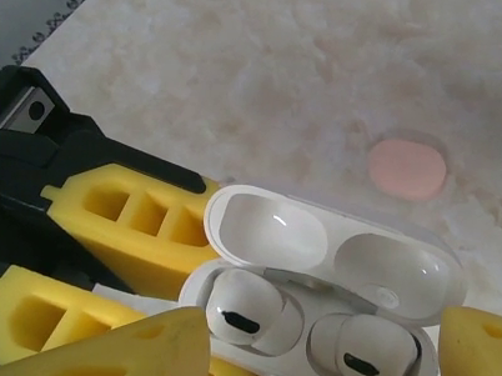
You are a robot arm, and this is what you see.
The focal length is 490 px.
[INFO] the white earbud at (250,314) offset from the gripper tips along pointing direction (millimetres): 7
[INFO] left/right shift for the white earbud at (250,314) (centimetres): 1.5 left
